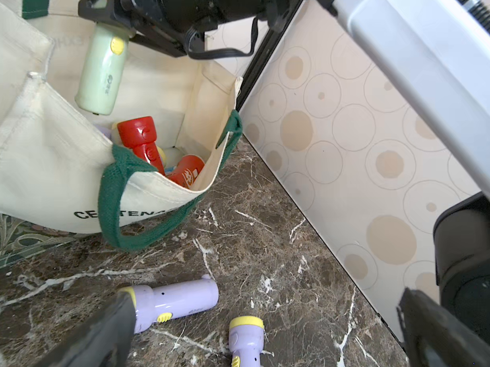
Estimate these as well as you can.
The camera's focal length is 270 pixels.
Toward the tote bag at pixel (45,164), the pale green flashlight at pixel (99,74) must move in the image in this vertical direction: down.
From the jaws, the tote bag at pixel (45,164) is off to the left as seen in the photo.
Side of the gripper the pale green flashlight at pixel (99,74) is on (as seen in the image): left
